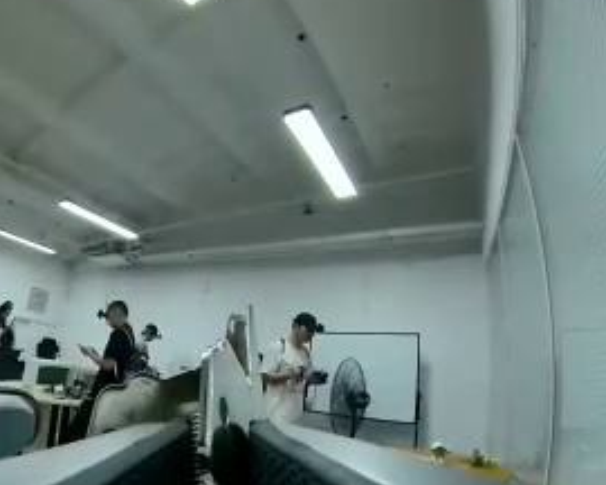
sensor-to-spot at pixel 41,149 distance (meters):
3.65
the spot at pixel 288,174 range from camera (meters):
4.42
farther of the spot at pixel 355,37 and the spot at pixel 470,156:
spot at pixel 470,156
